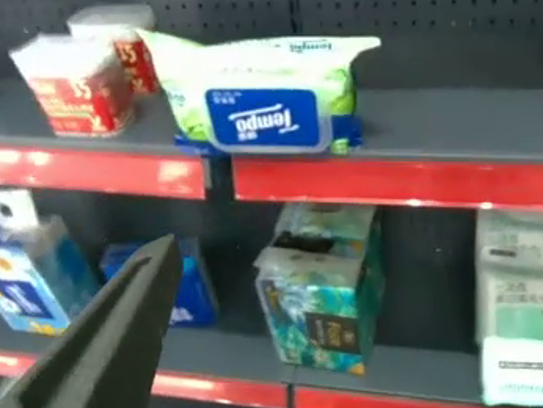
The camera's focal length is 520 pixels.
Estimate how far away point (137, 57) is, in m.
0.553
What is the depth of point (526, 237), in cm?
78.8
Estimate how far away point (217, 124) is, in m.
0.450
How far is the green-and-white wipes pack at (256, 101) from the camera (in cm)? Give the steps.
Real size ≈ 9.4 cm
Edges: (255, 153), (258, 40)
Apparent size = √((258 − 255)² + (153 − 40)²) = 113 px
Depth = focal length × real size / apparent size = 520 × 9.4 / 113 = 43.3 cm
